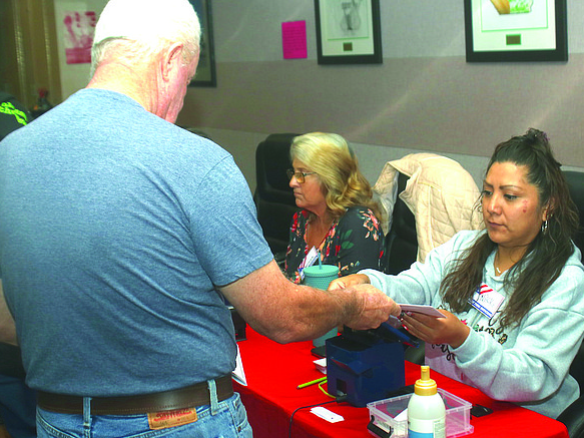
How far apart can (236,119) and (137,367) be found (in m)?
3.74

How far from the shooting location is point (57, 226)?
116 cm

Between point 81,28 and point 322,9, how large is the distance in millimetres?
2905

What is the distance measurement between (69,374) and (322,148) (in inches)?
73.0

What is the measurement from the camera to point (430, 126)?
336 centimetres

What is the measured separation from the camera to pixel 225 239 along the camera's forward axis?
1.19 m

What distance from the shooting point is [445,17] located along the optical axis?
3162mm

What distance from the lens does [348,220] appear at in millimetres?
2811

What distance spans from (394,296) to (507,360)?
502 millimetres

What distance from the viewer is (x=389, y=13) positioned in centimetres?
347

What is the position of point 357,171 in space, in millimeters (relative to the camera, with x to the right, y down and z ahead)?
(268, -194, 2989)

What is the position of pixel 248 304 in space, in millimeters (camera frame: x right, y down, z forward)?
(-73, 144, 1234)

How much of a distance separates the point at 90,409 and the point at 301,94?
3141mm

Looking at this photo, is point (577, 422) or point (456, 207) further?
point (456, 207)

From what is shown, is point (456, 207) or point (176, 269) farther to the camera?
point (456, 207)

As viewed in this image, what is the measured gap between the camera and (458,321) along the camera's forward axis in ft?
5.48

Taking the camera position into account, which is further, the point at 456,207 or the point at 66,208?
the point at 456,207

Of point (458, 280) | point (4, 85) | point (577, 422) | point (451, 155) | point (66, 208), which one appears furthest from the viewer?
point (4, 85)

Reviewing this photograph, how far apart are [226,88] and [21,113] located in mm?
2670

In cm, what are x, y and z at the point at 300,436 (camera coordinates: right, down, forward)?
(2, 50, 170)

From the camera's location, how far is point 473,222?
2667 millimetres

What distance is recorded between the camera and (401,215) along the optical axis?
3.02 m

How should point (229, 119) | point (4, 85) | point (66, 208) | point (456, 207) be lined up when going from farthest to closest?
point (4, 85), point (229, 119), point (456, 207), point (66, 208)
